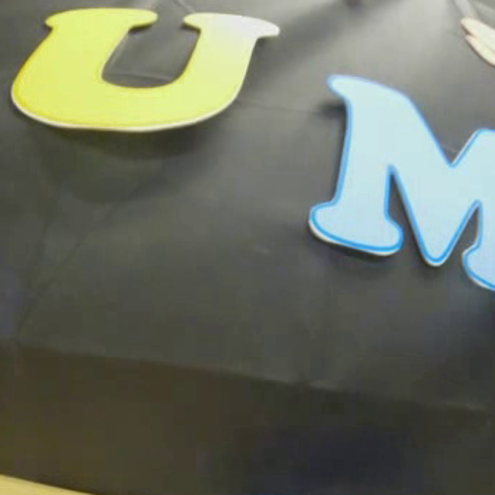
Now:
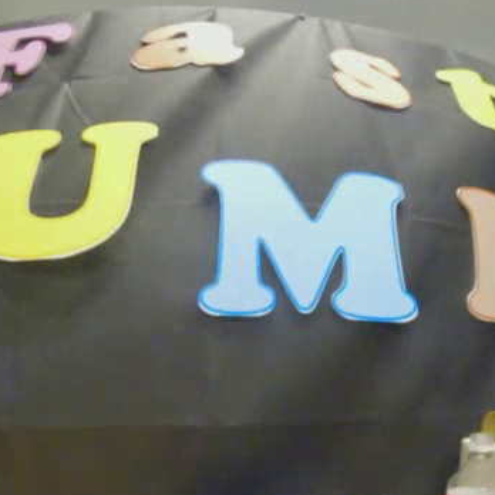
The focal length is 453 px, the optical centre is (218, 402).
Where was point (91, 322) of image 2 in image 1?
[157, 221]
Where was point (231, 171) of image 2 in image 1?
[361, 89]
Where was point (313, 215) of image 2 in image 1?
[450, 159]
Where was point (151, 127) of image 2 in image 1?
[270, 25]
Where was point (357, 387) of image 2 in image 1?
[469, 368]
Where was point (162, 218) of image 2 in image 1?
[270, 120]
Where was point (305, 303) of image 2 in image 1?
[434, 253]
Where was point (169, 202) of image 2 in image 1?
[281, 105]
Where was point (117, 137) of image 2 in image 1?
[228, 26]
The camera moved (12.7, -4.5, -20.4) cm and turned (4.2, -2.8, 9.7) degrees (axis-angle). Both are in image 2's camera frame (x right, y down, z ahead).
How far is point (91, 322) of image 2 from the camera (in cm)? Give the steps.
Match in image 1: (157, 221)
Lens distortion: too large to triangulate
Estimated depth ~ 73.4 cm
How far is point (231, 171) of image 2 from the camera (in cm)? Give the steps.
Match in image 1: (361, 89)
Lens distortion: too large to triangulate
Estimated depth ~ 74.3 cm
